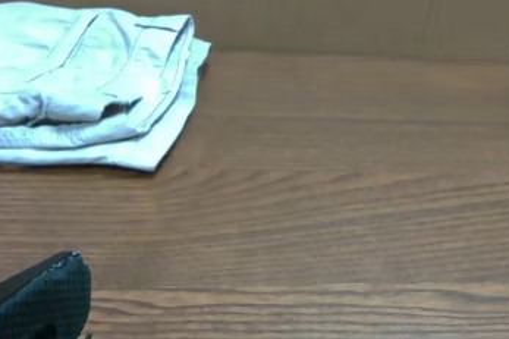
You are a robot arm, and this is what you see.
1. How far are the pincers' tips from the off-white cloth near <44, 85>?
397 millimeters.
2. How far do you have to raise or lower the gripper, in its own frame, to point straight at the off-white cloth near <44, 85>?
88 millimeters down.
